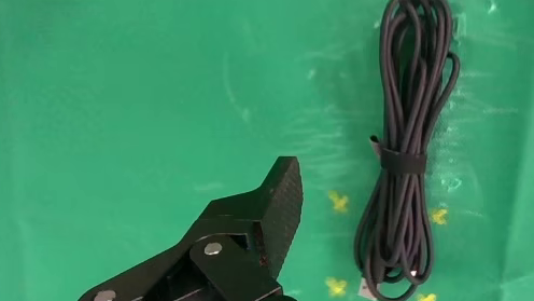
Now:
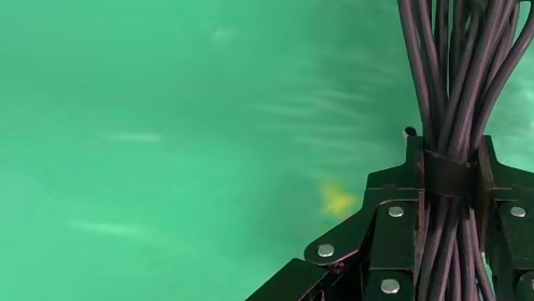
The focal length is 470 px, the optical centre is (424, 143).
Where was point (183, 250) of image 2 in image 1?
hidden
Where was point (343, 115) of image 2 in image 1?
[325, 148]
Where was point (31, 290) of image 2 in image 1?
hidden
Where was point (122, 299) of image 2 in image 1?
hidden
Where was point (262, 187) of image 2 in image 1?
hidden
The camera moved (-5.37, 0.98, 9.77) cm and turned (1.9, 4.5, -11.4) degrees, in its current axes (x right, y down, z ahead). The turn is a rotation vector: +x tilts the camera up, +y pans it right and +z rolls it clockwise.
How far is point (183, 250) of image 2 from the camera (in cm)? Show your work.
In image 1: hidden, so can't triangulate
Depth ~ 21.5 cm
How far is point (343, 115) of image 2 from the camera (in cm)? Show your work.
In image 1: (325, 148)
Lens distortion: small
With the camera's turn undone = (325, 148) rotated by (-1.9, -4.5, 11.4) degrees = (285, 140)
Parallax in x = 285 - 343 = -58 px
Pixels from centre = 285 - 424 = -139 px
Depth = (focal length * move right - pixels from centre * move ahead) / parallax = (470 * (-5.37) - (-139) * 9.77) / (-58) = (-2523.9 - (-1358.03)) / (-58) = -1165.87 / (-58) = 20.1 cm
